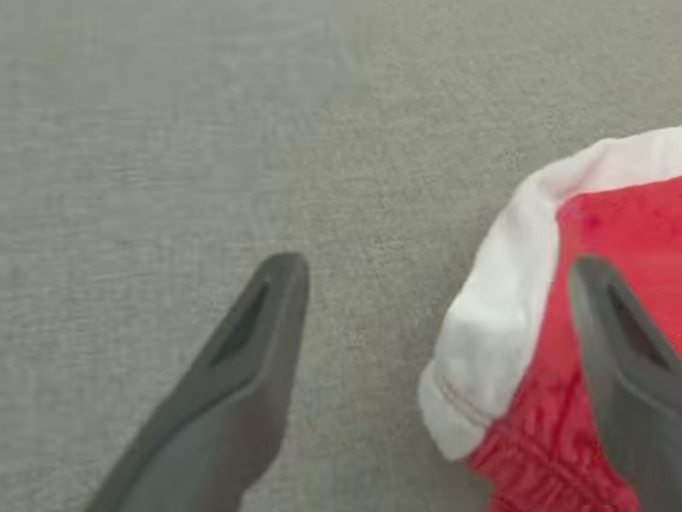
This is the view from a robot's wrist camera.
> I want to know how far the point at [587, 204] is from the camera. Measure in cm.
20.8
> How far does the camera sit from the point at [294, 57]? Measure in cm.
27.4
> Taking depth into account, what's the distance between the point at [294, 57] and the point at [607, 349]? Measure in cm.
21.9
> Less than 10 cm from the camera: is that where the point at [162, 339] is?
No.
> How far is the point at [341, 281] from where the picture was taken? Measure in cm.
20.9
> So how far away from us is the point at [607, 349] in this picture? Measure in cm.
8.2
